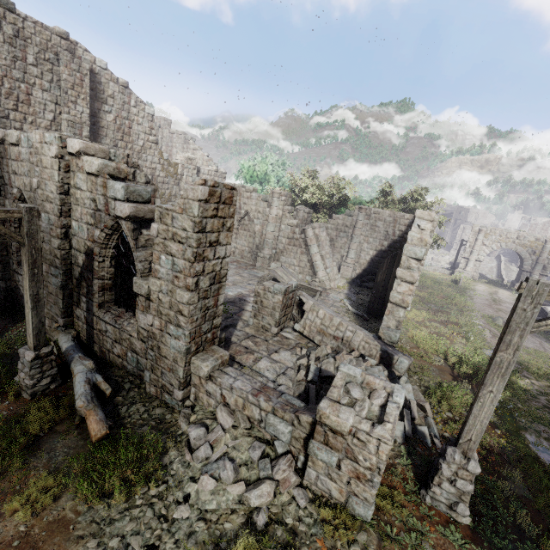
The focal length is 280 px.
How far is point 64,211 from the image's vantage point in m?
8.30

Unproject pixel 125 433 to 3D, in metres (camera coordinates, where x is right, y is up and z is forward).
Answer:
(-3.08, -3.26, 5.65)

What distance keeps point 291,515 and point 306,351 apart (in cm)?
585

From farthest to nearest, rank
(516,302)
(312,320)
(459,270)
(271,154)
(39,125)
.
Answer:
(271,154) → (459,270) → (39,125) → (312,320) → (516,302)

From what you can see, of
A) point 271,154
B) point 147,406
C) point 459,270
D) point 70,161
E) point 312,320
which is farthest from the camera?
point 271,154

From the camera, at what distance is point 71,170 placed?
812 centimetres

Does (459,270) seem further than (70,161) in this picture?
Yes

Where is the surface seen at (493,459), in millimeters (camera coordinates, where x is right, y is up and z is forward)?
(5502, -4637, 6918)

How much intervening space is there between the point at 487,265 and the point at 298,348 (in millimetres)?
43012

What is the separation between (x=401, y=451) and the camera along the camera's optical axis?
265 inches

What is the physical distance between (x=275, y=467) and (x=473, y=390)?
8.29 meters

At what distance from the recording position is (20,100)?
14.2 metres

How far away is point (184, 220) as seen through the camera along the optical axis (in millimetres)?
5977

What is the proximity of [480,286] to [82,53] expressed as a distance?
36391mm

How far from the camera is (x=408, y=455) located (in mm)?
6629

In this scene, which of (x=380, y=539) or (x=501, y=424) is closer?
(x=380, y=539)

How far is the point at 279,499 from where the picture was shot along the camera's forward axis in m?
5.18

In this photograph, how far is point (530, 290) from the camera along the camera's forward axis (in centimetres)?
450

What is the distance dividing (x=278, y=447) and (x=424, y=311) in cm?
1427

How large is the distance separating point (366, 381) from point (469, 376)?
303 inches

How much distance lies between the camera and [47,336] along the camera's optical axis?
980 centimetres

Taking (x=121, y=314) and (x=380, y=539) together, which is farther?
(x=121, y=314)

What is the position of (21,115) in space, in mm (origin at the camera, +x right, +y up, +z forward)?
(-13229, 8333, 14375)
